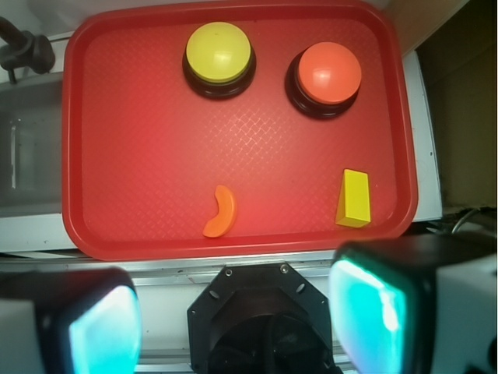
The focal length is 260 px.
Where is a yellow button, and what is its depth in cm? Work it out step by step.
Position in the image: (219, 47)
Edge pixels: (186, 52), (250, 52)
Size in pixels = 250 − 186 = 64 px
Real size ≈ 6.9 cm
Depth = focal length × real size / size in pixels = 260 × 6.9 / 64 = 28.0 cm
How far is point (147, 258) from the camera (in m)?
0.275
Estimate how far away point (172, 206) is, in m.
0.293
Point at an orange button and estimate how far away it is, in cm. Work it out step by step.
Position in the image: (329, 70)
Edge pixels: (298, 73), (361, 73)
Size in pixels = 361 − 298 = 63 px
Real size ≈ 6.9 cm
Depth = focal length × real size / size in pixels = 260 × 6.9 / 63 = 28.5 cm
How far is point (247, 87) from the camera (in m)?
0.302
